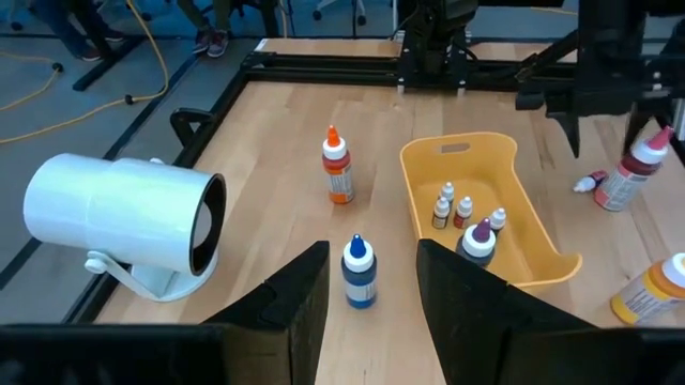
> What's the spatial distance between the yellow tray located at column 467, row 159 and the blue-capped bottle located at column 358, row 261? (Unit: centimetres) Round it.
roughly 23 cm
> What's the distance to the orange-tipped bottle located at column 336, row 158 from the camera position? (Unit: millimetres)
roughly 417 mm
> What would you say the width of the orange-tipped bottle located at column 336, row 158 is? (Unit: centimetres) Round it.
roughly 3 cm
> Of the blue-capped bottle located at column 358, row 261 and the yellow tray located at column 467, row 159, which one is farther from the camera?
the yellow tray
